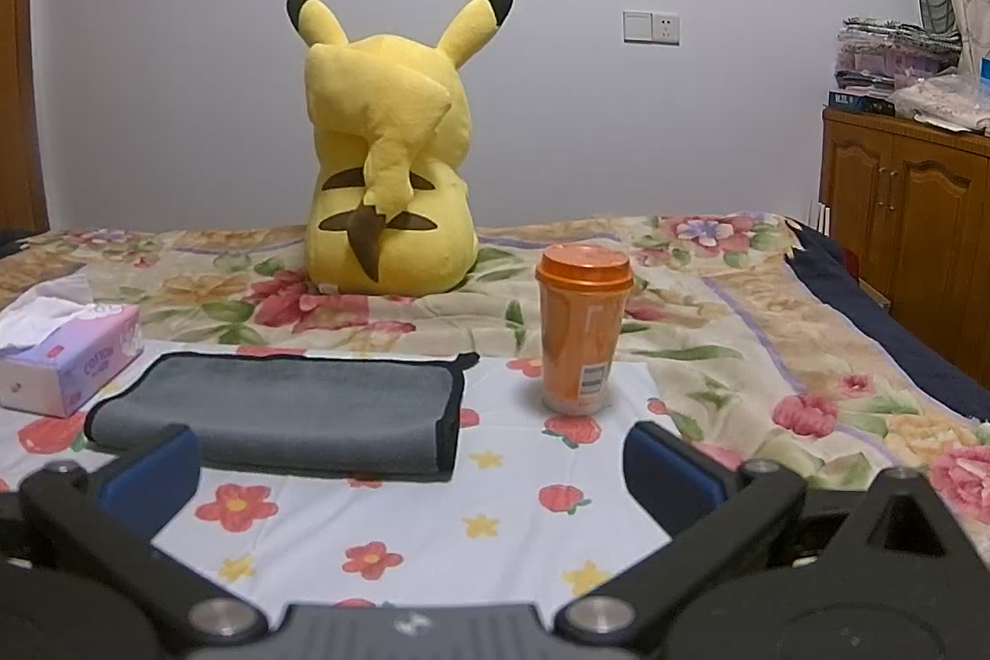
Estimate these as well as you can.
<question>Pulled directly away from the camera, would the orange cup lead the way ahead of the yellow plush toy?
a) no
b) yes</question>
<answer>a</answer>
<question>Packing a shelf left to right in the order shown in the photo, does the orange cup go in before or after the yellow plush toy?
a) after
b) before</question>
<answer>a</answer>
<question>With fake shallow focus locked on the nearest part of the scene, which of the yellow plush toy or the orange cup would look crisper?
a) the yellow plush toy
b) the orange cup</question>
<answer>b</answer>
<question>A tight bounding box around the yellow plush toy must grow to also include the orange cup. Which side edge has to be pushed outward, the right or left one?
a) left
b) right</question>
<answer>b</answer>
